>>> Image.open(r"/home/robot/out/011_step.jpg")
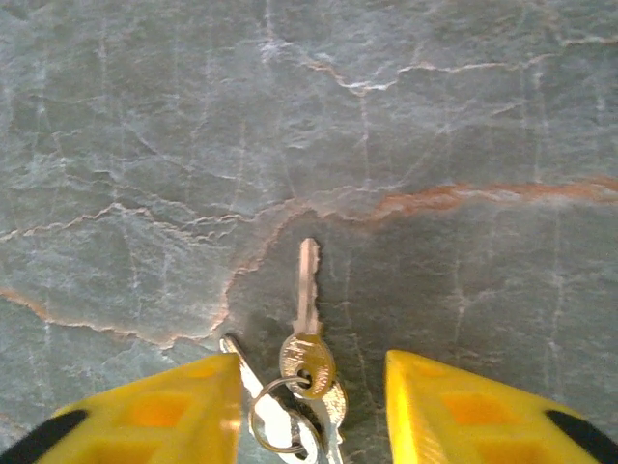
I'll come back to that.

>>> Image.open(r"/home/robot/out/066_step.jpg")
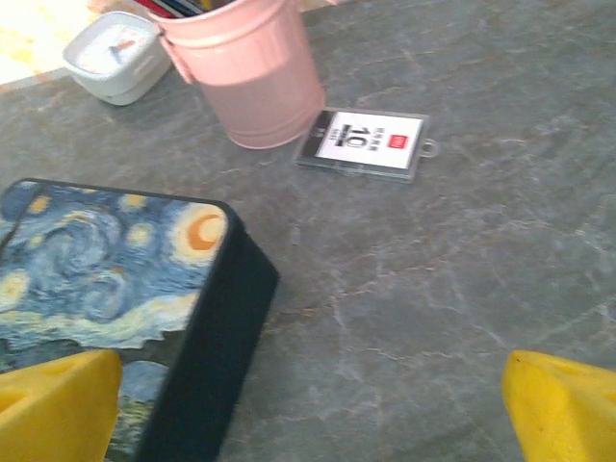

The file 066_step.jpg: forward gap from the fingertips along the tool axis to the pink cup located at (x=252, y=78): 20 cm
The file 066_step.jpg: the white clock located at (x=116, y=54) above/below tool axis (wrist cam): up by 7 cm
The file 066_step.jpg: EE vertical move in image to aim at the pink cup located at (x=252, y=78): up
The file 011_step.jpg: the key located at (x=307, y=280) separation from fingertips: 2 cm
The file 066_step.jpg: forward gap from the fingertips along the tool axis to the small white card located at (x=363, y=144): 20 cm
